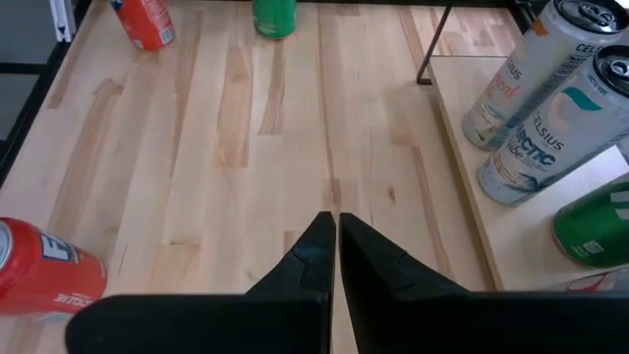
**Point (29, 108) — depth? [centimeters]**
41.2

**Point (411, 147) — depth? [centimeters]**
41.5

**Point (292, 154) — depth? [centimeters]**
40.0

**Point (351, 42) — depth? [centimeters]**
50.9

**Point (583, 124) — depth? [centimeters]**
22.2

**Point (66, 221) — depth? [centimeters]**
34.3

